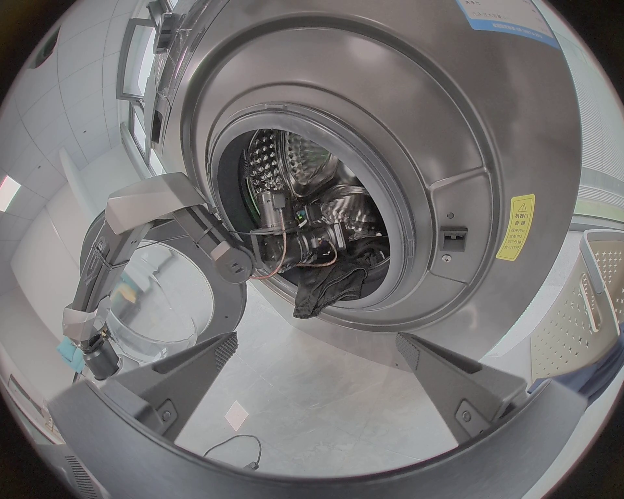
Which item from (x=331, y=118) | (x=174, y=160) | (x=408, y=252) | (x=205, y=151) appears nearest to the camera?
(x=331, y=118)

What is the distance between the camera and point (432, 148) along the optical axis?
8.1 centimetres

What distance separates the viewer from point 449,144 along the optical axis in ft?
0.237

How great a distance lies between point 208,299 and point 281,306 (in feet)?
0.717

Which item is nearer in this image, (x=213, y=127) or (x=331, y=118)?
(x=331, y=118)

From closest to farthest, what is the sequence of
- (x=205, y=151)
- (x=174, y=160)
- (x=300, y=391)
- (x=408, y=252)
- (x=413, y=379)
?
(x=408, y=252) < (x=205, y=151) < (x=174, y=160) < (x=413, y=379) < (x=300, y=391)

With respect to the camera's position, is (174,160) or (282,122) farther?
(174,160)

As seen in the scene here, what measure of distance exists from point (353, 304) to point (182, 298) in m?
0.359

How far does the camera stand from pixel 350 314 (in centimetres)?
29.4

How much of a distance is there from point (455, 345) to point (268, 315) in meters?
0.745

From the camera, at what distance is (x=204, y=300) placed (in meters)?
0.350

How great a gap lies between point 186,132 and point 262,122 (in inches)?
6.69

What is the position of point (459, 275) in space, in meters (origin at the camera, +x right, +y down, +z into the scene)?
(0.134, 0.024, 0.123)

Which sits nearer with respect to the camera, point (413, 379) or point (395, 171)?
point (395, 171)

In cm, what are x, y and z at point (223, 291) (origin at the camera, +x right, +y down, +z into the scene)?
(-21.3, 10.3, 37.0)

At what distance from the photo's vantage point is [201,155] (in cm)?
21.2

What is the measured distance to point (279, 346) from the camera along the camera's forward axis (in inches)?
24.01

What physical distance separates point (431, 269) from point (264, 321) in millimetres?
768

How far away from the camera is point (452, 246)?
0.113 metres

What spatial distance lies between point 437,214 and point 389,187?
4.2cm

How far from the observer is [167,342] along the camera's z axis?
0.344 meters

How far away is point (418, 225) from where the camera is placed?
0.122 metres

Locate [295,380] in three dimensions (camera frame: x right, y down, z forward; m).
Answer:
(-0.055, 0.447, 0.478)
